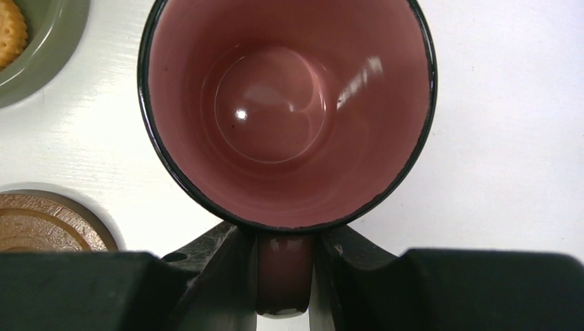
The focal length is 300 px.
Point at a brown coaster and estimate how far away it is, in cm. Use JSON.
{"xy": [47, 223], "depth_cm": 18.0}
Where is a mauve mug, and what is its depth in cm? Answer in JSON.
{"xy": [286, 84], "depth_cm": 13.6}
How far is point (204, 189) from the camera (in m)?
0.09
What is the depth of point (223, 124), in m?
0.13
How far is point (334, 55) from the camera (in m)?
0.12
